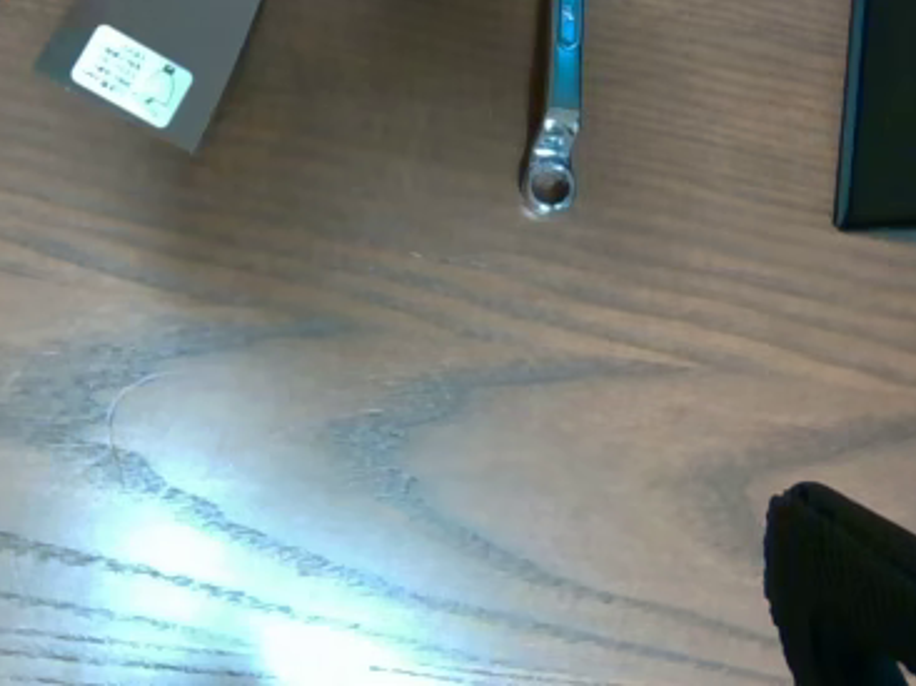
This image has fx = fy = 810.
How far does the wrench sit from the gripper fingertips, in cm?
16.4 centimeters from the fingertips.
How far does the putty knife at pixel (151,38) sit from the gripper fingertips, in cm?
17.2 centimeters from the fingertips.
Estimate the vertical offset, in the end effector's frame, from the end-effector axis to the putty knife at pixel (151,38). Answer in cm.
You'd move 2.2 centimeters up.
